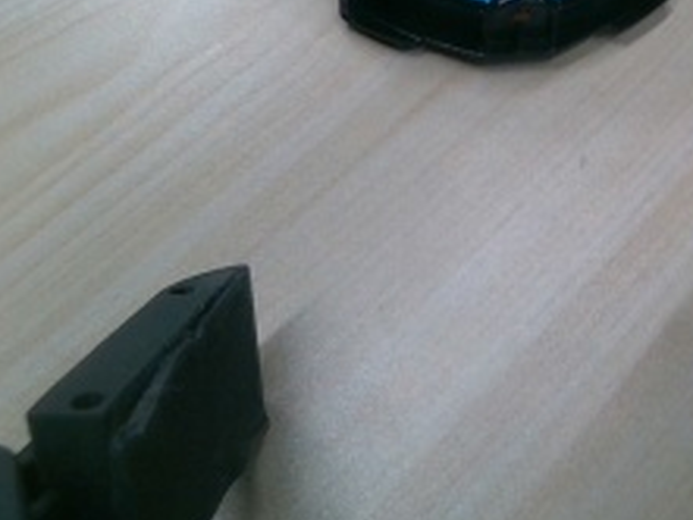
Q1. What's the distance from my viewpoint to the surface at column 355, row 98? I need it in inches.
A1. 5.3 in

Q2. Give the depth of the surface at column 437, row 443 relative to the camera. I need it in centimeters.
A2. 10.3 cm

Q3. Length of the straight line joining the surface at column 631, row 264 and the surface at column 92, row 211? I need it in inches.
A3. 3.8 in

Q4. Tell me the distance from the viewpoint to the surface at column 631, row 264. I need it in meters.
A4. 0.112 m

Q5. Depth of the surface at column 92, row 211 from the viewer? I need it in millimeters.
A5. 130 mm

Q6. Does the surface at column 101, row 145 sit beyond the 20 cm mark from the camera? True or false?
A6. false

